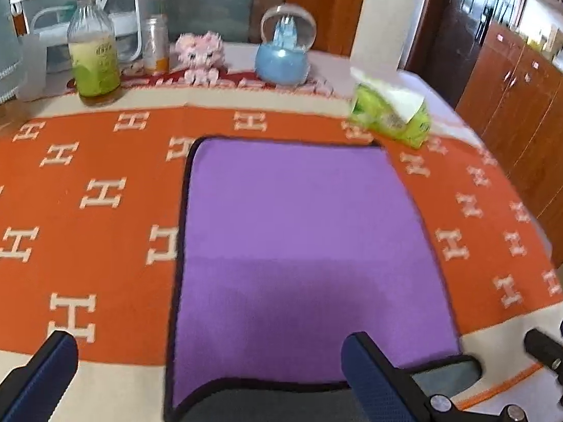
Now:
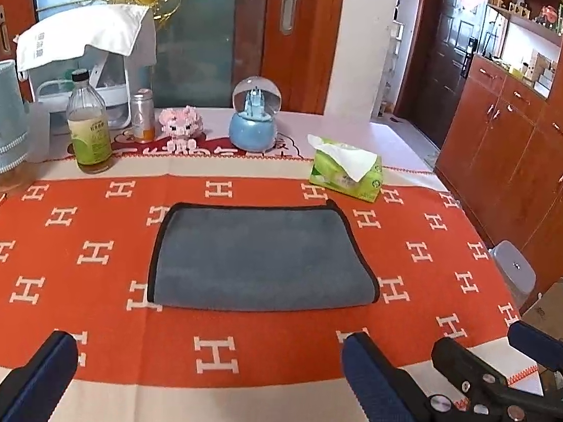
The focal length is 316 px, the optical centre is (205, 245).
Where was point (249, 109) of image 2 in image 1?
[280, 39]
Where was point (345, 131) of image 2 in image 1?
[375, 76]
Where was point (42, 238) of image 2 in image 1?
[36, 181]
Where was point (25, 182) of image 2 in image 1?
[17, 120]
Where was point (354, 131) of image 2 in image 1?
[388, 75]
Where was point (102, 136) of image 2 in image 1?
[109, 62]
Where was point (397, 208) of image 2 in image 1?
[442, 157]
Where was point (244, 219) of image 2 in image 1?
[286, 154]
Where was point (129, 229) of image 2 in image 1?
[145, 165]
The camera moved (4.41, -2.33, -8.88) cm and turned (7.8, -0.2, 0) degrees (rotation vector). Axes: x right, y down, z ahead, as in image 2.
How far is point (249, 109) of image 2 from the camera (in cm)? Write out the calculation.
In image 1: (280, 39)
Lens distortion: too large to triangulate
Depth by eye ≈ 58.5 cm
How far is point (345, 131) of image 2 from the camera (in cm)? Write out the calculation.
In image 1: (375, 76)
Lens distortion: too large to triangulate
Depth by eye ≈ 73.8 cm
